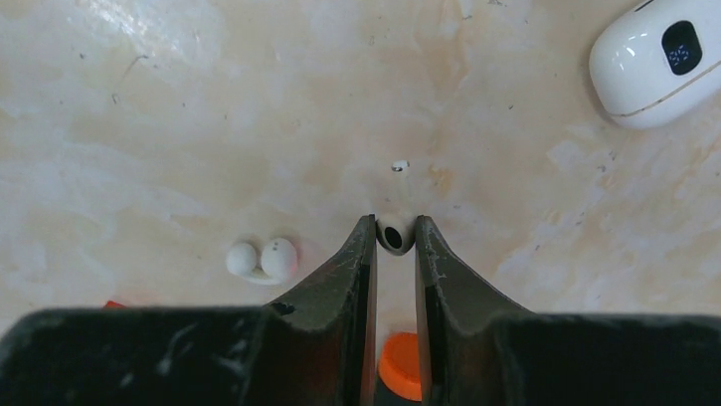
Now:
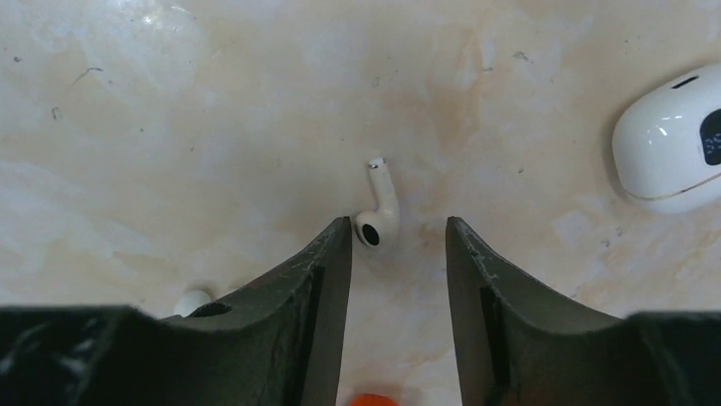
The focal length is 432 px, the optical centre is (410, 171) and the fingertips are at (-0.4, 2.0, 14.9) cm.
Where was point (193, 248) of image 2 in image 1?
[235, 206]
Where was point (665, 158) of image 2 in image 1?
[636, 75]
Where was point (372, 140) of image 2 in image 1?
[375, 93]
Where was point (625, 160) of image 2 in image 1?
[601, 84]
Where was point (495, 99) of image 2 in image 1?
[478, 43]
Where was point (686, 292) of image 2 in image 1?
[688, 210]
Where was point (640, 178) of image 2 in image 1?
[617, 97]
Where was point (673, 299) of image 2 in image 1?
[676, 218]
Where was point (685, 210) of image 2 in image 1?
[665, 122]
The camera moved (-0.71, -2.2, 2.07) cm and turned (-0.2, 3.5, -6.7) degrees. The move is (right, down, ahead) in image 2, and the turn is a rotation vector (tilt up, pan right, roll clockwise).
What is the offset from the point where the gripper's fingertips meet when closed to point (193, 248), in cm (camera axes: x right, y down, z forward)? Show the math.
Same point in image 1: (235, 206)
Lens distortion: small
Corrected for the turn = (235, 206) rotated by (0.2, -3.5, 6.7) degrees = (201, 183)
Shift in y = 183 - 248 = -65 px
Pixels from centre = 183 - 171 = 12 px
Depth = (focal length * move down - pixels from centre * move ahead) / shift = (432 * (-2.2) - 12 * 2.07) / (-65) = (-950.4 - 24.84) / (-65) = -975.24 / (-65) = 15.0 cm
Right of the camera = (x - centre x) * depth / focal length = (193 - 410) * 15.0 / 432 = -7.5 cm
Down from the camera = (y - centre y) * depth / focal length = (248 - 171) * 15.0 / 432 = 2.7 cm
Offset = (right, down, depth) - fingertips = (-7.5, 2.7, 15.0) - (-0.4, 2.0, 14.9) = (-7.1, 0.7, 0.1) cm
Between the fingers? no
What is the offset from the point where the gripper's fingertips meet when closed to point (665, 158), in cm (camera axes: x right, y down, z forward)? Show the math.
Same point in image 1: (636, 75)
Lens distortion: small
Corrected for the turn = (636, 75) rotated by (0.2, -3.5, 6.7) degrees = (613, 101)
Shift in y = 101 - 158 = -57 px
Pixels from centre = 101 - 171 = -70 px
Depth = (focal length * move down - pixels from centre * move ahead) / shift = (432 * (-2.2) - (-70) * 2.07) / (-57) = (-950.4 - (-144.9)) / (-57) = -805.5 / (-57) = 14.1 cm
Right of the camera = (x - centre x) * depth / focal length = (665 - 410) * 14.1 / 432 = 8.3 cm
Down from the camera = (y - centre y) * depth / focal length = (158 - 171) * 14.1 / 432 = -0.4 cm
Offset = (right, down, depth) - fingertips = (8.3, -0.4, 14.1) - (-0.4, 2.0, 14.9) = (8.7, -2.4, -0.8) cm
Between the fingers? no
